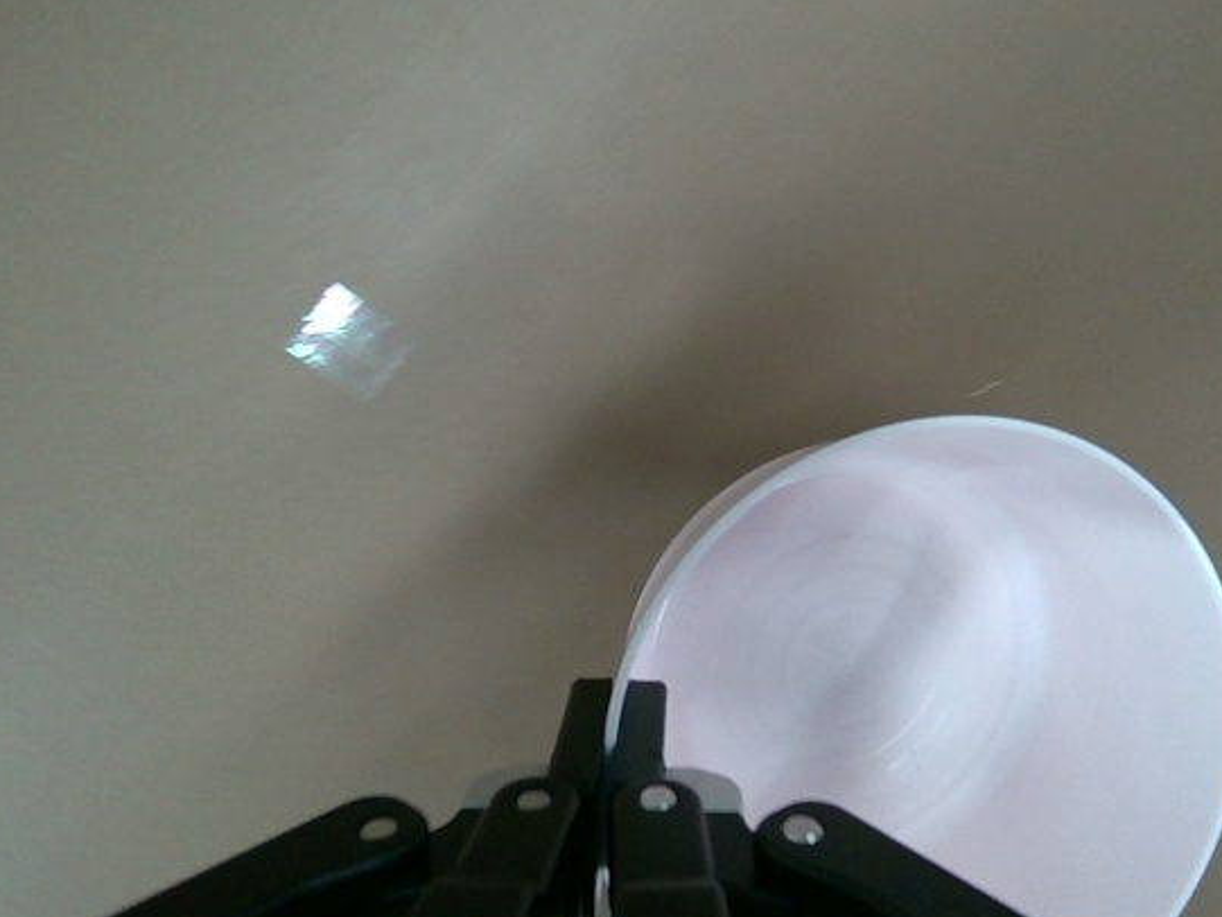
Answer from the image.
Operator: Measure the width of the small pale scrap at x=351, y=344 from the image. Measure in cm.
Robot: Around 3.1 cm, I'd say.
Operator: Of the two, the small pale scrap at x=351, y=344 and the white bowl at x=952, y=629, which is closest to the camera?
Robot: Should be the white bowl.
